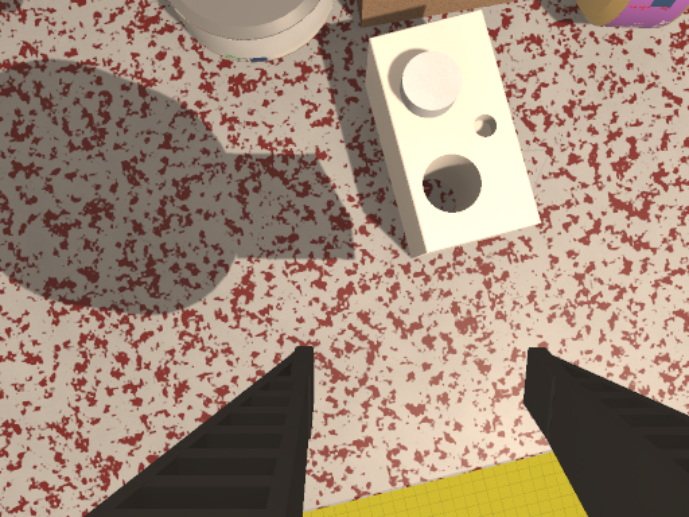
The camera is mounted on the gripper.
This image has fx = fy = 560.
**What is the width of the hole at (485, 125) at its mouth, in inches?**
About 0.4 inches

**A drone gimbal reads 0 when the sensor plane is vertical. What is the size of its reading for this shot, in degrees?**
About 87°

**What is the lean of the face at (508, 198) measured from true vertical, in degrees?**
About 90°

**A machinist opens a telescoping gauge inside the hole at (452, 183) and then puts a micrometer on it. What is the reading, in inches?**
About 1.0 inches

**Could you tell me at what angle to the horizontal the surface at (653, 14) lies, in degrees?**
About 87°

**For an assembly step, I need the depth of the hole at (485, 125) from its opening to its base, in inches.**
About 0.3 inches

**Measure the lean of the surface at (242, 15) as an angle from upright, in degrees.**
About 90°

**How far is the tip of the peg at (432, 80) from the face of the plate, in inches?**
About 0.4 inches

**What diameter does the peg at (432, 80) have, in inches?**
About 0.9 inches

